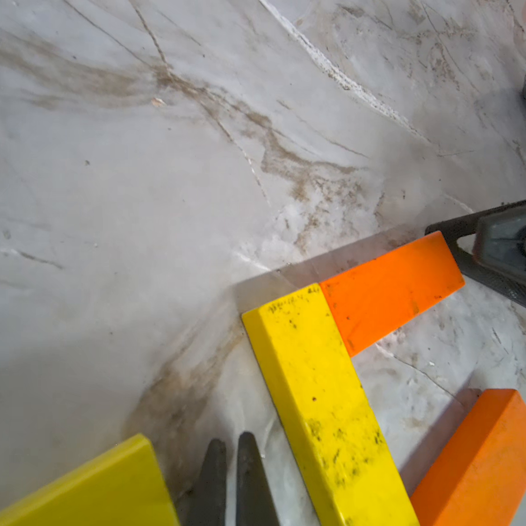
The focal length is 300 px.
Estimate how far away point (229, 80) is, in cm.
14.3
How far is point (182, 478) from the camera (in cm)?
9.3
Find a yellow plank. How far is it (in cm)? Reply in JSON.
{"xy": [353, 482], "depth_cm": 9.9}
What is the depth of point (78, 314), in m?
0.09
